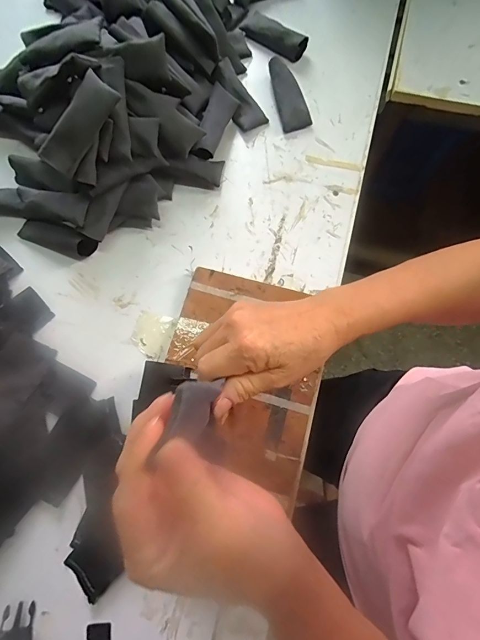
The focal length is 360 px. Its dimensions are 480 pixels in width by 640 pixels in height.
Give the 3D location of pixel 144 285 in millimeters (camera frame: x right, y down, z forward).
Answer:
(-123, -45, 461)

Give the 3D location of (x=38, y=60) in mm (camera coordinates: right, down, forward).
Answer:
(-229, -296, 406)

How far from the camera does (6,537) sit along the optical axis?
1.252ft

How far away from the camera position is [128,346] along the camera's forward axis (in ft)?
1.444

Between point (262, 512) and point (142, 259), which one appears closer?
point (262, 512)

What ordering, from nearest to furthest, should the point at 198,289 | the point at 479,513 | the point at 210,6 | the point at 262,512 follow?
the point at 262,512 < the point at 479,513 < the point at 198,289 < the point at 210,6

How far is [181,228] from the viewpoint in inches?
18.77

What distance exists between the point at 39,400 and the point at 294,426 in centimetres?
29.6

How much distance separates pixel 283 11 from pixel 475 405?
0.628 m

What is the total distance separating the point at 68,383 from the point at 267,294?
26.2 cm

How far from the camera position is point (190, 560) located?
0.165 m

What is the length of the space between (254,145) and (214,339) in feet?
1.193

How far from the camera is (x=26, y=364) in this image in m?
0.416

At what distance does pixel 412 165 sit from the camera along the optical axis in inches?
31.40

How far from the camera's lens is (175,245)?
1.551 feet

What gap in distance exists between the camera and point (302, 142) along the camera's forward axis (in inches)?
19.71

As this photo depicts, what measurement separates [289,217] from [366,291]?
8.80 inches

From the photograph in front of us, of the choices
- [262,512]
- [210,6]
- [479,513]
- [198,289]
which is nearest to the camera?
[262,512]

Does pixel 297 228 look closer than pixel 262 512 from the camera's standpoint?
No

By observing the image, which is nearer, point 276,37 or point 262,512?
point 262,512

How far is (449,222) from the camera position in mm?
913

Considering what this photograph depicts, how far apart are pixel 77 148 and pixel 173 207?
0.134m

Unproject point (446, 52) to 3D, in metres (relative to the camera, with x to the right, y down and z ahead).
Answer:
(0.307, -0.399, 0.531)
